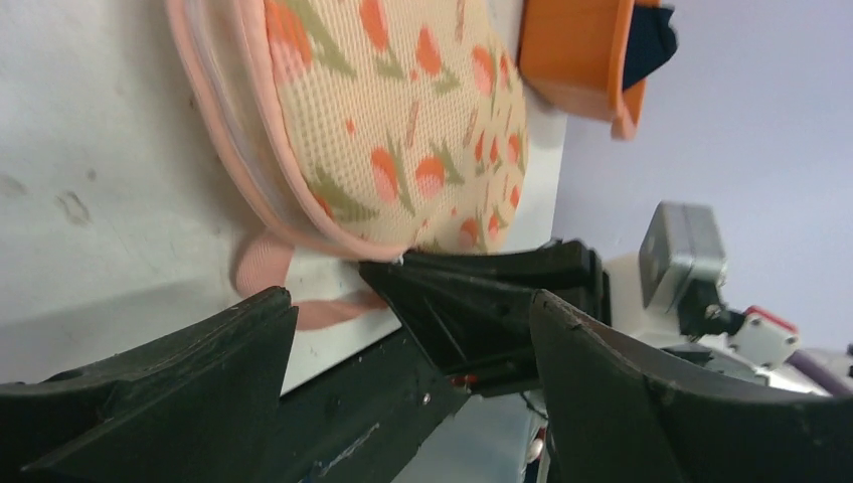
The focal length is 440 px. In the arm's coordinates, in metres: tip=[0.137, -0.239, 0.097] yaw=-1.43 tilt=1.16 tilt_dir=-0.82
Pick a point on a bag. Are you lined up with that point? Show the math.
Bag: at (359, 96)
Spot straight below the gripper: (232, 253)
Error right in the picture: about 0.025 m
Error up in the picture: about 0.065 m
Picture right, in the arm's axes = (cos(yaw), sin(yaw)) = (cos(-1.43), sin(-1.43)) = (0.140, -0.990)
Picture up, in the arm's axes = (-sin(yaw), cos(yaw)) = (0.990, 0.140)
Move = error right * picture right + error up * picture up = 0.025 * (0.140, -0.990) + 0.065 * (0.990, 0.140) = (0.068, -0.016) m
New position = tip + move = (0.137, -0.239) + (0.068, -0.016) = (0.205, -0.255) m
Length of the move = sqrt(0.068^2 + (-0.016)^2) = 0.070 m
Lined up (within 0.02 m)? 0.070 >= 0.02, so no
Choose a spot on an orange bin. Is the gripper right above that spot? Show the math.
Orange bin: at (572, 29)
Spot straight below the gripper: (232, 253)
Error right in the picture: about 0.339 m
Error up in the picture: about 0.127 m
Picture right, in the arm's axes = (cos(yaw), sin(yaw)) = (cos(-1.43), sin(-1.43)) = (0.140, -0.990)
Picture up, in the arm's axes = (-sin(yaw), cos(yaw)) = (0.990, 0.140)
Move = error right * picture right + error up * picture up = 0.339 * (0.140, -0.990) + 0.127 * (0.990, 0.140) = (0.173, -0.318) m
New position = tip + move = (0.137, -0.239) + (0.173, -0.318) = (0.310, -0.557) m
Length of the move = sqrt(0.173^2 + (-0.318)^2) = 0.362 m
Lined up (within 0.02 m)? 0.362 >= 0.02, so no
